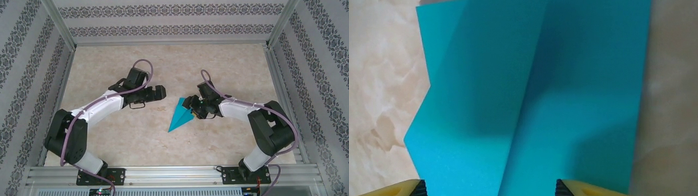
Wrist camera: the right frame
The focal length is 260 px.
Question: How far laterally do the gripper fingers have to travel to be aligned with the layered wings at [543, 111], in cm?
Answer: 1.9 centimetres right

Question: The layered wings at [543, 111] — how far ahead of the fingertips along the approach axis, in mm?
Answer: 14 millimetres

